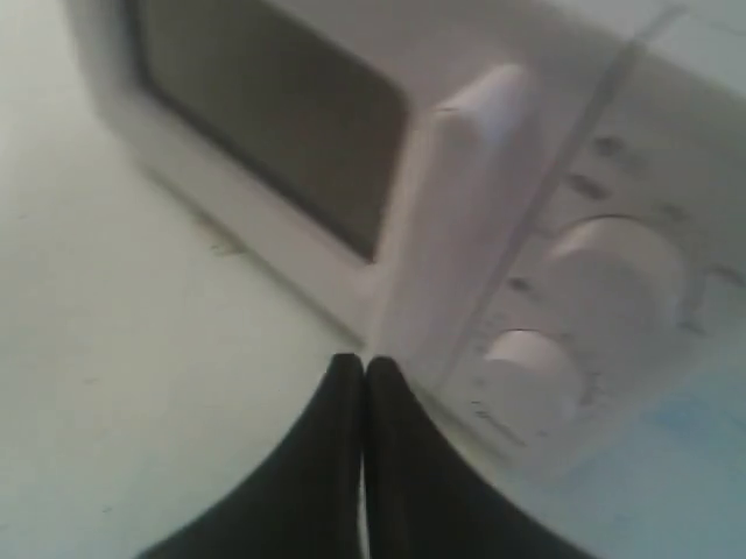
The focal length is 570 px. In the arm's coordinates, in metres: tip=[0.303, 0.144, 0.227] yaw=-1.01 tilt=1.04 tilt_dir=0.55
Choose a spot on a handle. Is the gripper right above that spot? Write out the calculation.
Handle: at (449, 221)
Going straight down, the gripper lands: below the picture
Error right in the picture ~ 0.028 m
Error up in the picture ~ 0.083 m
Picture right, in the arm's axes = (cos(yaw), sin(yaw)) = (cos(-1.01), sin(-1.01)) = (0.532, -0.847)
Picture up, in the arm's axes = (-sin(yaw), cos(yaw)) = (0.847, 0.532)
Move = error right * picture right + error up * picture up = 0.028 * (0.532, -0.847) + 0.083 * (0.847, 0.532) = (0.085, 0.020) m
New position = tip + move = (0.303, 0.144) + (0.085, 0.020) = (0.388, 0.164) m
Length of the move = sqrt(0.085**2 + 0.020**2) = 0.087 m
Lined up (within 0.02 m)? 0.087 >= 0.02, so no
